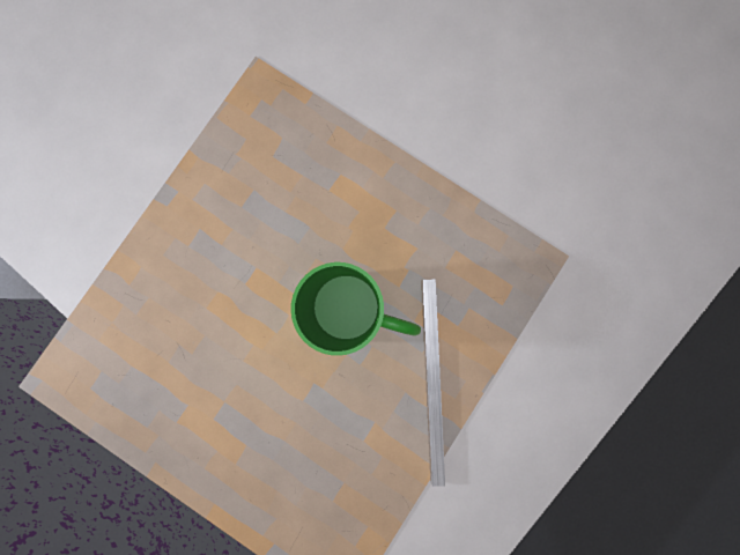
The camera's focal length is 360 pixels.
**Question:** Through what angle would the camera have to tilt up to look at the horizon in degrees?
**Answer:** 86

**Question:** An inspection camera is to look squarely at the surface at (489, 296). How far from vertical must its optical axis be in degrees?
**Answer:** 0

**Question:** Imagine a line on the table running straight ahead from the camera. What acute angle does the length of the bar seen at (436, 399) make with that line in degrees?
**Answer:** 3

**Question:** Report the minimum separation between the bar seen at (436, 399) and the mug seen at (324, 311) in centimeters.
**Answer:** 2.6

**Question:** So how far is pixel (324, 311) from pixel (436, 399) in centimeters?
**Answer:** 14.2

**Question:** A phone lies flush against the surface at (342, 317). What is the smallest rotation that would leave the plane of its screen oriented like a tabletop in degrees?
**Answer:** 0

